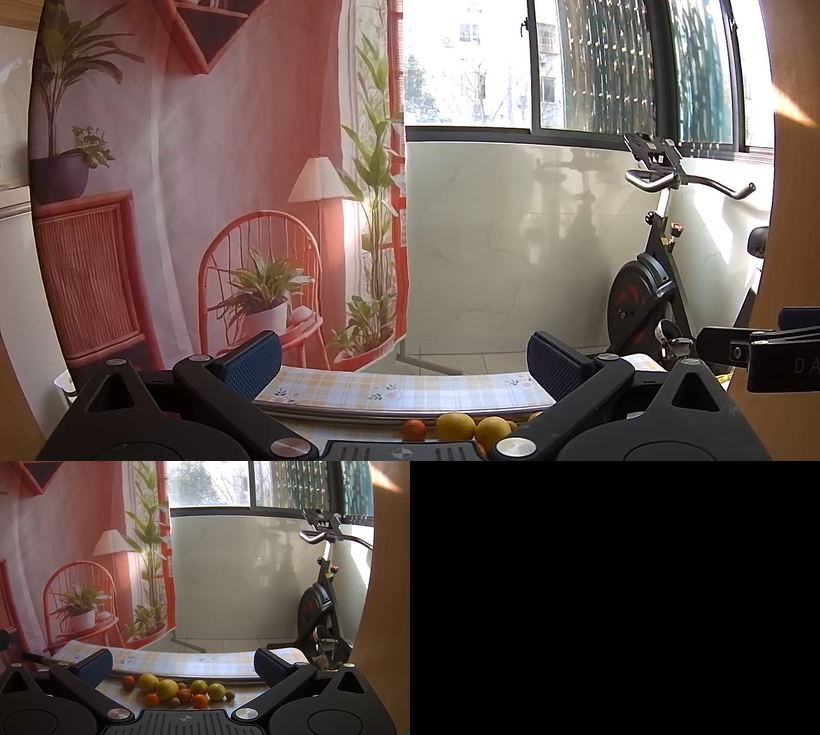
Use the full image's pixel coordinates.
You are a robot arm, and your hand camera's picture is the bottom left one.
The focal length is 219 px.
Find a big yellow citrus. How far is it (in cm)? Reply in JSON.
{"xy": [167, 689], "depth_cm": 51.7}
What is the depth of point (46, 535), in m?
0.758
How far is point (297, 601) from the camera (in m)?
1.575
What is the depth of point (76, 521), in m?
0.861
